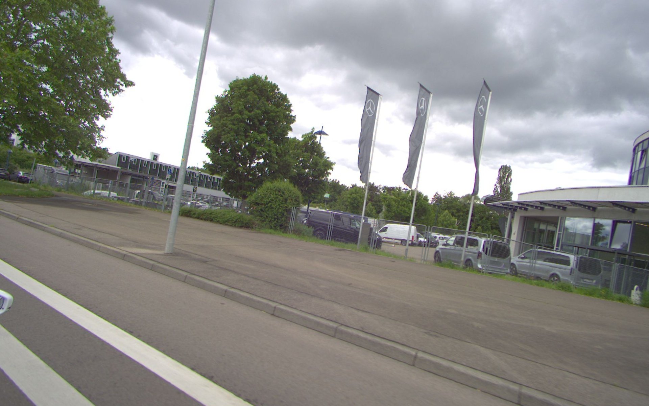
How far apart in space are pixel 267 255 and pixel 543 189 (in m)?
24.6

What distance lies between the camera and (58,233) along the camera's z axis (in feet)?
27.7

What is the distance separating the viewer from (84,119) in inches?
965

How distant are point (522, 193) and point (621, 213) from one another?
9.14 m

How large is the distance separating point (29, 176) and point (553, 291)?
56.1 metres

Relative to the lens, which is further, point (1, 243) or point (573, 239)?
point (573, 239)

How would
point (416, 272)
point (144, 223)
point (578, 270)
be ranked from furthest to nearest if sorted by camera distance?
1. point (578, 270)
2. point (144, 223)
3. point (416, 272)

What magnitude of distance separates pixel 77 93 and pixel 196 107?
21542 mm

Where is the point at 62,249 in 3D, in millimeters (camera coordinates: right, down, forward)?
(-5550, 758, 7034)

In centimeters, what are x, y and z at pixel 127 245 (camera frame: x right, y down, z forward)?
(-460, 75, 773)

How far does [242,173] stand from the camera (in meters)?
22.9

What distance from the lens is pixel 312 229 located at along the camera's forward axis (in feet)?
61.9

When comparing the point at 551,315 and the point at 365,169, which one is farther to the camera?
the point at 365,169

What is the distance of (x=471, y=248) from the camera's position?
1692 cm

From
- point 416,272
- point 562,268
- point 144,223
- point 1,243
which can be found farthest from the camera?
point 562,268

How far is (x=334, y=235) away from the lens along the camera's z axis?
17354 mm

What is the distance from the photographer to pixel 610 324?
6.94 m

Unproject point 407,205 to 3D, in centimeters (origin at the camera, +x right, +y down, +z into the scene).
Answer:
(1332, -100, 5449)

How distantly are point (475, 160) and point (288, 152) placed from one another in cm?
1300

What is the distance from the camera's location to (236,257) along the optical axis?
27.1 ft

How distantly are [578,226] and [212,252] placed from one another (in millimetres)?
25109

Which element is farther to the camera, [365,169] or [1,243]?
[365,169]

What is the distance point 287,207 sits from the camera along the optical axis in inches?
748
